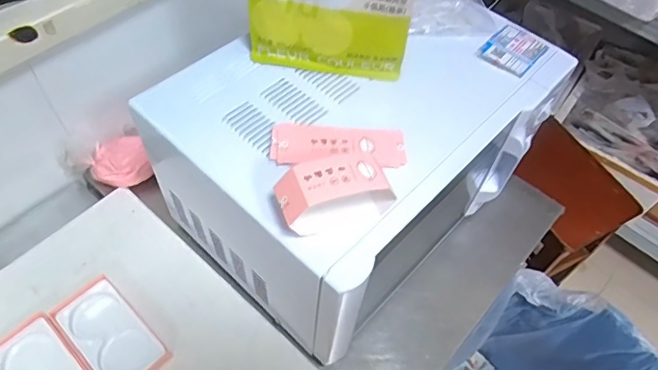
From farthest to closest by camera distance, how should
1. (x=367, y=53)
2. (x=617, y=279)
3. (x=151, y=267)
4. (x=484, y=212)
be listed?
1. (x=617, y=279)
2. (x=484, y=212)
3. (x=151, y=267)
4. (x=367, y=53)

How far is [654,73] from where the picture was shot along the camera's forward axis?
149.4 cm

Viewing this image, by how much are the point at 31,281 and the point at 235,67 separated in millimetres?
405

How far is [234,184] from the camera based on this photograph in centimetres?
49.1

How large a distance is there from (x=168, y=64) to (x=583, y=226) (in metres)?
1.069

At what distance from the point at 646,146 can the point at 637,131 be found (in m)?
0.050

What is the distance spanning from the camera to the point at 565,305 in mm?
1069

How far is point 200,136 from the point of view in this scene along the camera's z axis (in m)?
0.522

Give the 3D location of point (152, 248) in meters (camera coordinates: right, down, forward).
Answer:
(-0.252, 0.091, 0.706)

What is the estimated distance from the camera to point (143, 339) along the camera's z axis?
2.045 feet

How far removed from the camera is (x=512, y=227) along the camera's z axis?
78.7 cm

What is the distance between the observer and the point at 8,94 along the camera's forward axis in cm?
64.6

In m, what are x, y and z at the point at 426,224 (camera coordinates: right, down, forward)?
(0.154, 0.063, 0.777)

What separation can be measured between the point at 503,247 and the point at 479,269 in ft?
0.183

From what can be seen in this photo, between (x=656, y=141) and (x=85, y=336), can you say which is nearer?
(x=85, y=336)

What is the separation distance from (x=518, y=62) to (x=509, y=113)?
76mm

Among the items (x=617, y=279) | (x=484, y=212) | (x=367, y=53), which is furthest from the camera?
(x=617, y=279)

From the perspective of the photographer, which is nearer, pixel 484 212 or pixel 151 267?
pixel 151 267

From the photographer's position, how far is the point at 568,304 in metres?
1.063

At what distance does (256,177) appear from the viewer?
0.493m

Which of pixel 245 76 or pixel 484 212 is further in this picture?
pixel 484 212

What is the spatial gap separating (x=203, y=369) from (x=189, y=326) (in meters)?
0.060

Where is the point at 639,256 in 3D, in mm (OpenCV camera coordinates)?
(1044, 239, 1659)
